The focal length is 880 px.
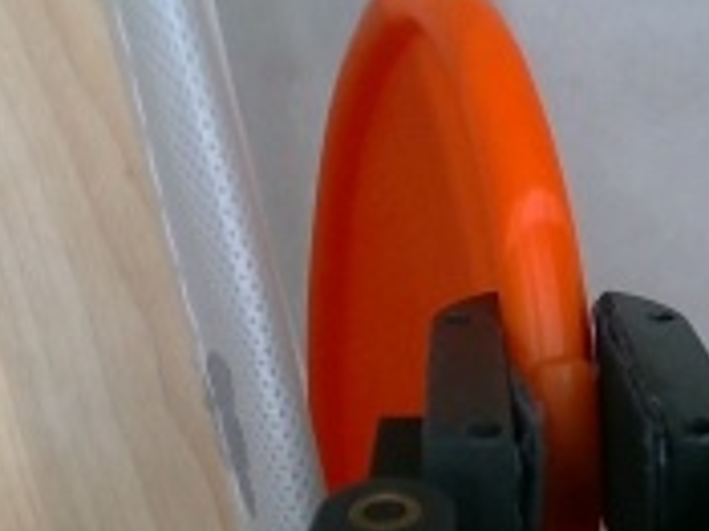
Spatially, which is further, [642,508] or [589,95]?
[589,95]

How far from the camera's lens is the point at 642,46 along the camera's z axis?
278 mm

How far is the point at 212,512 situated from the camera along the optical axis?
282 millimetres

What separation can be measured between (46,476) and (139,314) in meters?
0.057

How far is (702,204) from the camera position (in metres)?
0.280

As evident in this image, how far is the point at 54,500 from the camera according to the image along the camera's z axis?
28.1 centimetres

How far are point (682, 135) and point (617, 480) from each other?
0.223 metres

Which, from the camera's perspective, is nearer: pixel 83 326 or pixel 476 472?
pixel 476 472

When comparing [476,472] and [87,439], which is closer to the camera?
[476,472]

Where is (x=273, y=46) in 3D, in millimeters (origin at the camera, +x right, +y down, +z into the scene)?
(-23, -66, 276)

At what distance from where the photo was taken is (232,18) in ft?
0.904

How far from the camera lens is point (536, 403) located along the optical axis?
0.291 feet

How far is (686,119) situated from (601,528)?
22.1cm

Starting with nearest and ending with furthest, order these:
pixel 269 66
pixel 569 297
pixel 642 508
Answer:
1. pixel 642 508
2. pixel 569 297
3. pixel 269 66

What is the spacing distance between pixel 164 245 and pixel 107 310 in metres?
0.026

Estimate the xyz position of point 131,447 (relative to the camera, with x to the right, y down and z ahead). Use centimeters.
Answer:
(-6.7, 5.6, 28.1)

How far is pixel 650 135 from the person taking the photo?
0.279 m

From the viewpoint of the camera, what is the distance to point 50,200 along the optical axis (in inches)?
10.92

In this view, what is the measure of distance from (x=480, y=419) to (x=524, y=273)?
25 millimetres

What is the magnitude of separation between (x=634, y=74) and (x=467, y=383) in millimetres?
219

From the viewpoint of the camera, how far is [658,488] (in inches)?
2.88

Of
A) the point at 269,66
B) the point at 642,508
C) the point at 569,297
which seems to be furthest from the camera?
the point at 269,66

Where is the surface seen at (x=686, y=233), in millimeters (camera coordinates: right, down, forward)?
(110, -11, 280)
